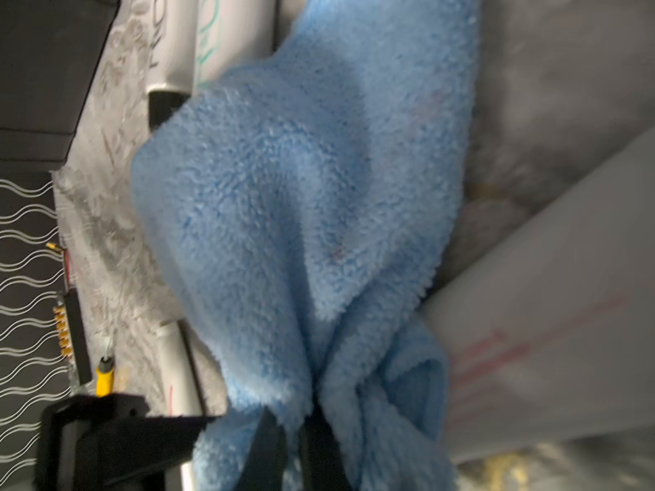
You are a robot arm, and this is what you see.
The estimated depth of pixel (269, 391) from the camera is 3.3 in.
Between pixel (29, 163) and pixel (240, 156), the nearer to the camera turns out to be pixel (240, 156).
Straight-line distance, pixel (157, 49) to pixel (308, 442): 6.5 in.
